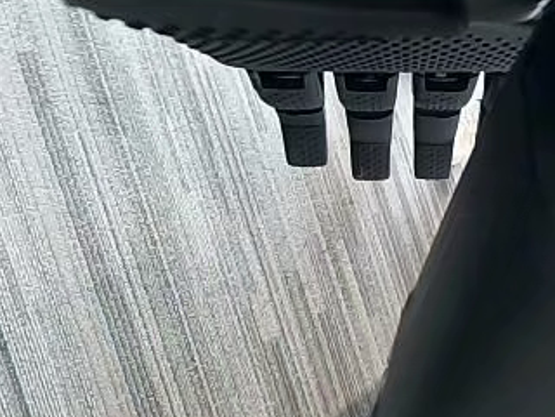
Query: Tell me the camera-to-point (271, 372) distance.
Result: Looks like 764 mm.
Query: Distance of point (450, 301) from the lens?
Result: Roughly 61 mm from the viewpoint.
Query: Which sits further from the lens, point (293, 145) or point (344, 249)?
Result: Point (344, 249) lies farther out.
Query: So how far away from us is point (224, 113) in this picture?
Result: The camera is 774 mm from point (224, 113).
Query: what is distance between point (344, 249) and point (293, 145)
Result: 715 mm or so.
